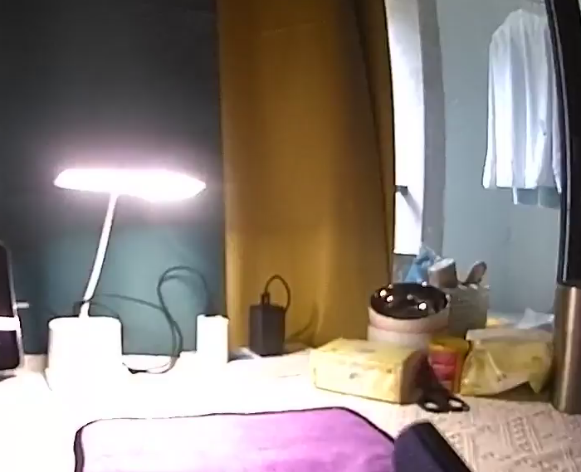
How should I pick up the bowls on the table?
Hold the stack from underneath with both hands and lift it level so the bowls don't slip.
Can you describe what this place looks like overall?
It's a cluttered tabletop in front of a dark wall and a mustard-coloured curtain. A purple mat lies at the front, with cables and a black adapter behind it and bowls and yellow packages to the right. The far right side opens onto a pale blue-grey area with some white clothing.
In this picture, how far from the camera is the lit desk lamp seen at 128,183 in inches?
20.4 in
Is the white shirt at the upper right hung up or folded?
Hung up
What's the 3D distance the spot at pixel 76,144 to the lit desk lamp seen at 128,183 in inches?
6.4 in
